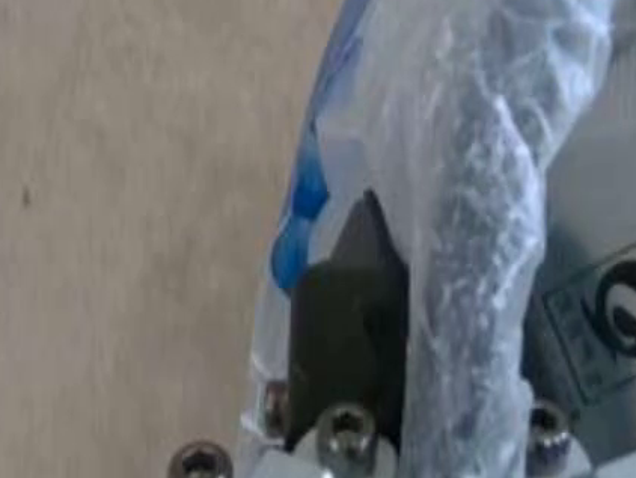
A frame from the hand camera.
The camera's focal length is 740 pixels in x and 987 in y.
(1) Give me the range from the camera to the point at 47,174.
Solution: 42.5 centimeters.
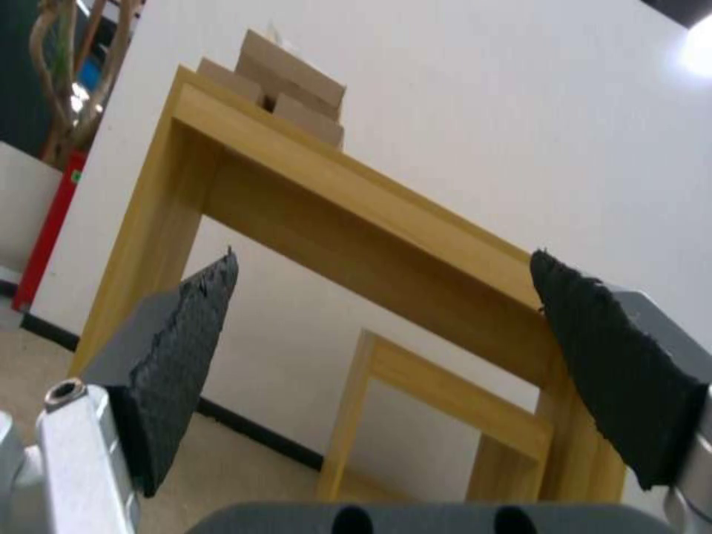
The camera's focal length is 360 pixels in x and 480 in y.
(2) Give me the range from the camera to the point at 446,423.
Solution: 153.7 centimeters.
